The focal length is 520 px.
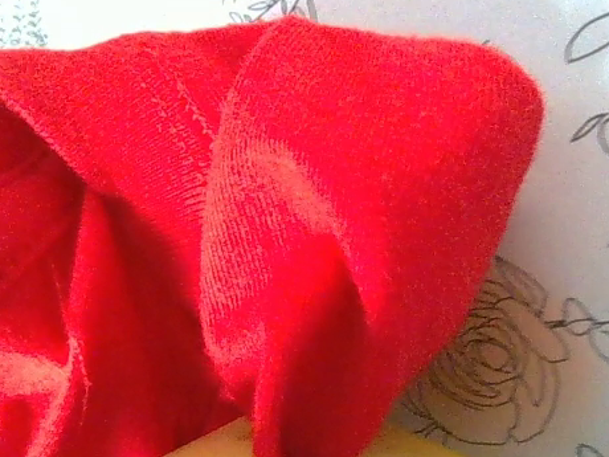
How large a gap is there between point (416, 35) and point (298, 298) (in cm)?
5.1

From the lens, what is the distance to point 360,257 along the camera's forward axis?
0.06m

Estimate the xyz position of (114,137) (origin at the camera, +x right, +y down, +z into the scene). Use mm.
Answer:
(-25, -12, 69)

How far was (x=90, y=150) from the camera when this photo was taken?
68mm

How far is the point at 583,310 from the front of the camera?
7.0 centimetres

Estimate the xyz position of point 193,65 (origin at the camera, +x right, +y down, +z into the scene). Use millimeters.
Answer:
(-15, -22, 69)

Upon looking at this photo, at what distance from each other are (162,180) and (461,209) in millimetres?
40

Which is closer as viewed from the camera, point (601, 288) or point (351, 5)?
point (601, 288)

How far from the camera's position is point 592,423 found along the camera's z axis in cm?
6.9

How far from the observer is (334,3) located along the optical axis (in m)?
0.10

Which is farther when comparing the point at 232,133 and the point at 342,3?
the point at 342,3

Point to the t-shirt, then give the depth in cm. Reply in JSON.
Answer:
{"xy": [269, 208], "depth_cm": 6.1}

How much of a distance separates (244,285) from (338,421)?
0.067ft

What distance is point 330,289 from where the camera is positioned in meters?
0.06

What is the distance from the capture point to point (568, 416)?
0.07 m

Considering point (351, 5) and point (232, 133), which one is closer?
point (232, 133)

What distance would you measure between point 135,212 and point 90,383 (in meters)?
0.03

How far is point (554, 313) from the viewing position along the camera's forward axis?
7.2 centimetres
